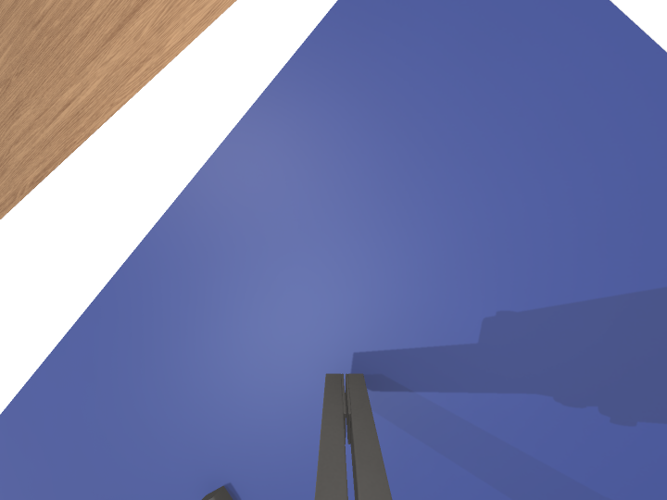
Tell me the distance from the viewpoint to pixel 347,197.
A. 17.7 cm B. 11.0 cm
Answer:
B. 11.0 cm
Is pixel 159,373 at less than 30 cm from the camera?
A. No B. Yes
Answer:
B. Yes
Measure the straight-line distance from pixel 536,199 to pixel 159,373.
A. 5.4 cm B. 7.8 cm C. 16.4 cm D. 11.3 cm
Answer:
C. 16.4 cm
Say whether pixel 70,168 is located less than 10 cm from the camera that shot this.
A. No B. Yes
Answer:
A. No
